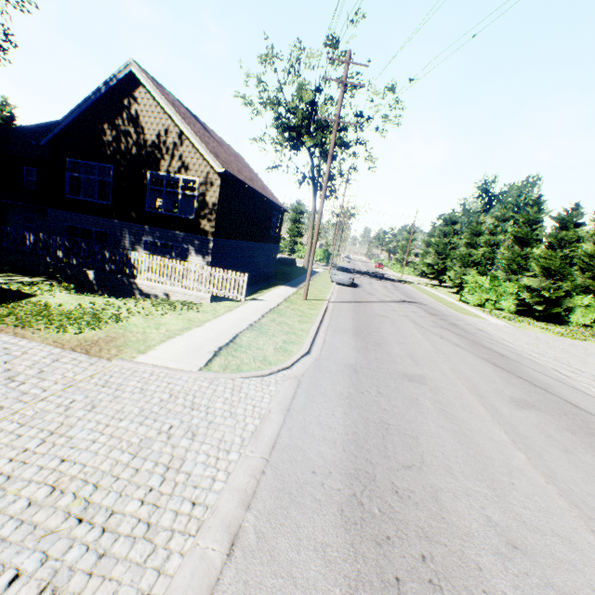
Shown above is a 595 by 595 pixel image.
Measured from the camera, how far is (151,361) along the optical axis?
6.25 metres

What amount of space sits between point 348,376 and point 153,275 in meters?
10.7

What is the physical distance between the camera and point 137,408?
469cm

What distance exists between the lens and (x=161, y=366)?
6.08m

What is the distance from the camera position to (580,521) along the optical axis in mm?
4051

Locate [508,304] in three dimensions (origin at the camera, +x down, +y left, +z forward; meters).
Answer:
(0.65, -19.62, 27.72)

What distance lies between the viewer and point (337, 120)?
14273mm

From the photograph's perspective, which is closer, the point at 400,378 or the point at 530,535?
the point at 530,535

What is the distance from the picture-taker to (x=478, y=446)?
17.6ft

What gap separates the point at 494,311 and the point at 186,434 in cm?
2967

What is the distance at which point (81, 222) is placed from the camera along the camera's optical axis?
1691 cm

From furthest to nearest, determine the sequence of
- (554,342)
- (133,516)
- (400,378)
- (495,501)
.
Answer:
(554,342), (400,378), (495,501), (133,516)

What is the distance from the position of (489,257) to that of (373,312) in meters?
47.4

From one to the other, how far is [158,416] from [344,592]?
10.8ft

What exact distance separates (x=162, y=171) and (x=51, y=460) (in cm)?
1545

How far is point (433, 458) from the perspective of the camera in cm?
481

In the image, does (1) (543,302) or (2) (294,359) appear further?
(1) (543,302)

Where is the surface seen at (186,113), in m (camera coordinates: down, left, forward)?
(-10.67, 6.45, 17.28)

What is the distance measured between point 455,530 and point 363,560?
1338 millimetres

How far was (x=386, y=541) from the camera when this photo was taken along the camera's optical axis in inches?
128

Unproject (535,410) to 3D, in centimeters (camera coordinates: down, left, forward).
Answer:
(281, -592, 739)

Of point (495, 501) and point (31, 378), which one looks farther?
point (31, 378)

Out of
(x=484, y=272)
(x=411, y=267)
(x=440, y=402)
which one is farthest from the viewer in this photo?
(x=411, y=267)
